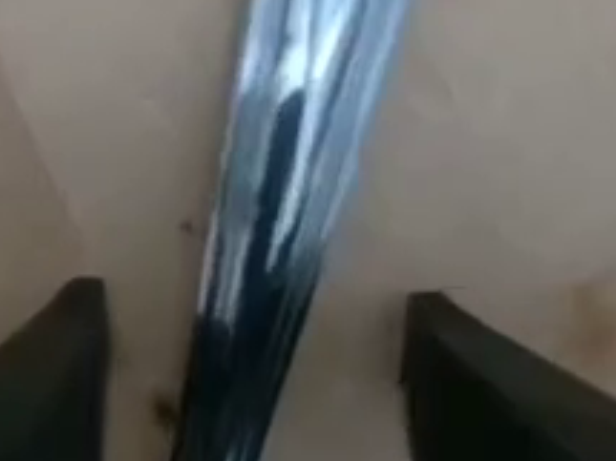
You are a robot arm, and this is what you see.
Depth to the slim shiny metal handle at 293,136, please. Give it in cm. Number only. 11
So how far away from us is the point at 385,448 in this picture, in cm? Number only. 12
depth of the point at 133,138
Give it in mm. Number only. 107
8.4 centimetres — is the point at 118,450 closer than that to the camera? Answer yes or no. No
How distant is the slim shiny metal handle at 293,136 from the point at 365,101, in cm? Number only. 1
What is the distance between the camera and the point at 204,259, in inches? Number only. 4
